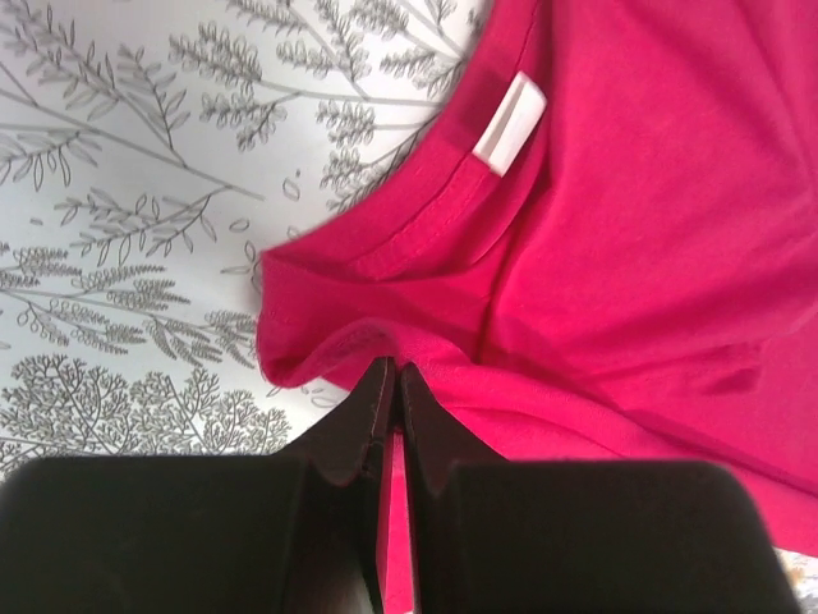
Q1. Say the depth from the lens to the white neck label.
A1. 151 mm

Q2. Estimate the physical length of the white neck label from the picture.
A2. 27 mm

